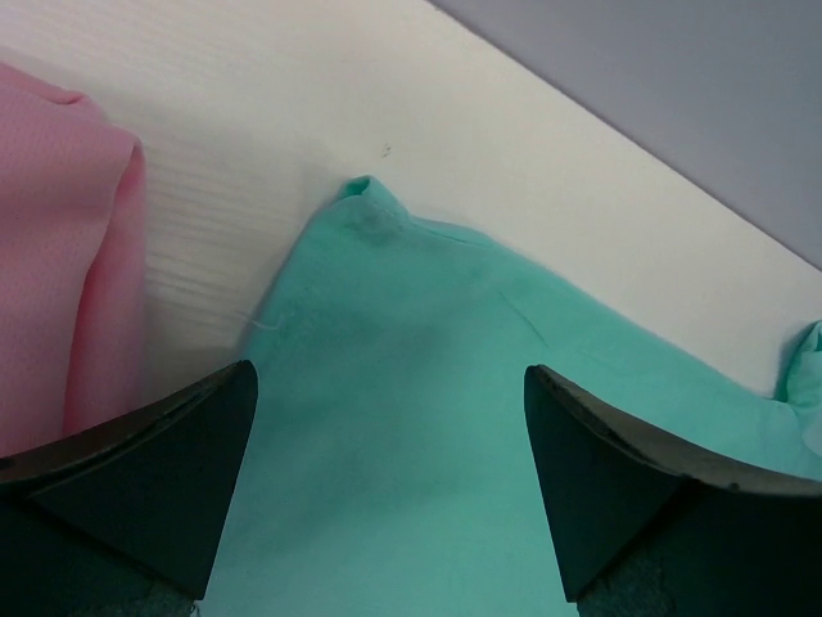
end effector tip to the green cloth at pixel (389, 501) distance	6.7 centimetres.
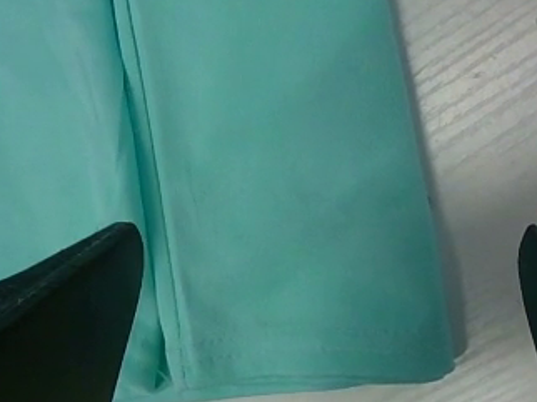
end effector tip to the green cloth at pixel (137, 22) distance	13.3 centimetres.
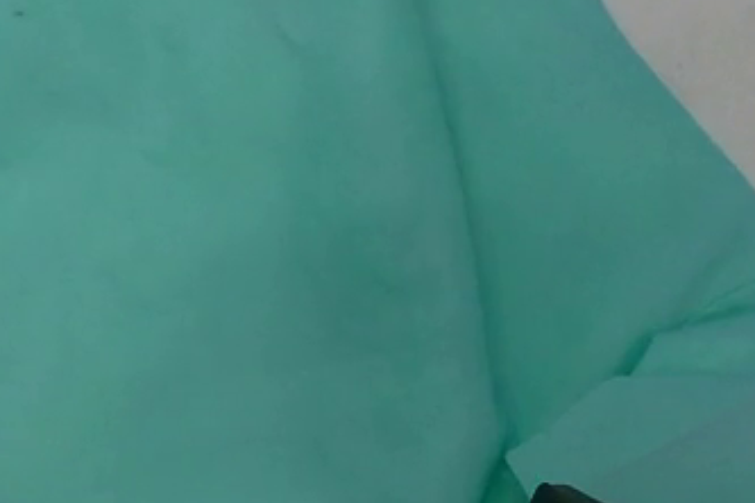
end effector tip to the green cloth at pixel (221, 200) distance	18.0 centimetres.
